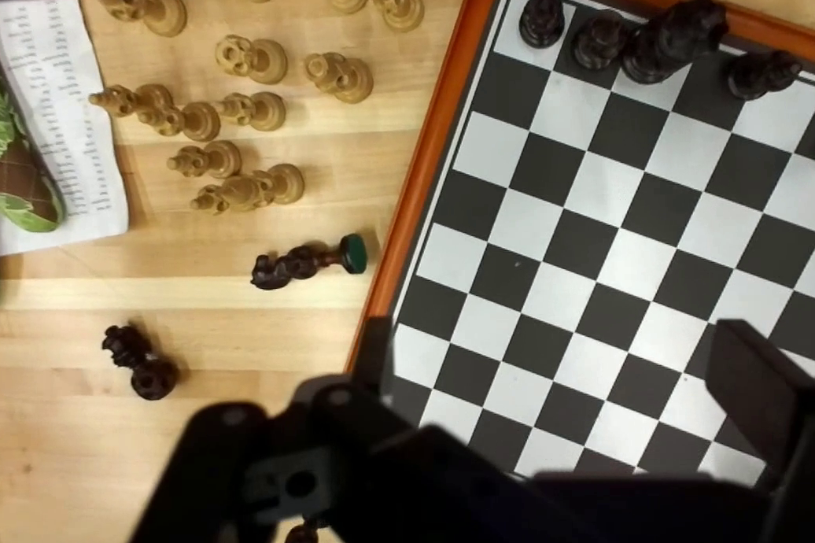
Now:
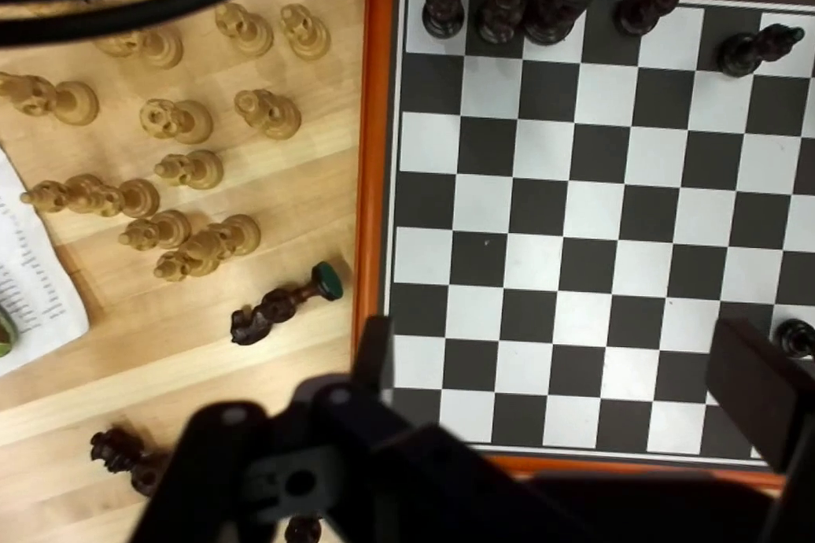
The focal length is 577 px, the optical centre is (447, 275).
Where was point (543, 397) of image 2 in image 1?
[529, 428]
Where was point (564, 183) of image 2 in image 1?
[614, 229]
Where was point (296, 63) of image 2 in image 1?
[383, 30]
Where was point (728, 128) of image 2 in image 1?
[807, 223]
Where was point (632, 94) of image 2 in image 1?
[715, 159]
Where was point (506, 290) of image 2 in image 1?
[522, 316]
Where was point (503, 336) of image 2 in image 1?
[506, 358]
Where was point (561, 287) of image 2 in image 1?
[578, 329]
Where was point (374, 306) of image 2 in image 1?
[391, 291]
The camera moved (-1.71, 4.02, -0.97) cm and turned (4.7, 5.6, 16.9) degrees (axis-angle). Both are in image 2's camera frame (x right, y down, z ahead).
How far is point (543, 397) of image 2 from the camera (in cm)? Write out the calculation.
In image 1: (529, 428)
Lens distortion: small
With the camera's turn undone = (529, 428) rotated by (-4.7, -5.6, -16.9) degrees = (522, 454)
Disparity in y = 454 - 397 = 57 px
Pixels from centre = 454 - 275 = 179 px
Depth = (focal length · move down - pixels from centre · move ahead) / disparity = (577 · 4.02 - 179 · (-0.97)) / 57 = (2319.54 - (-173.63)) / 57 = 2493.17 / 57 = 43.7 cm
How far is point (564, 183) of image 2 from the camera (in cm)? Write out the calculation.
In image 1: (614, 229)
Lens distortion: small
With the camera's turn undone = (614, 229) rotated by (-4.7, -5.6, -16.9) degrees = (541, 239)
Disparity in y = 239 - 183 = 56 px
Pixels from centre = 239 - 275 = -36 px
Depth = (focal length · move down - pixels from centre · move ahead) / disparity = (577 · 4.02 - (-36) · (-0.97)) / 56 = (2319.54 - 34.92) / 56 = 2284.62 / 56 = 40.8 cm
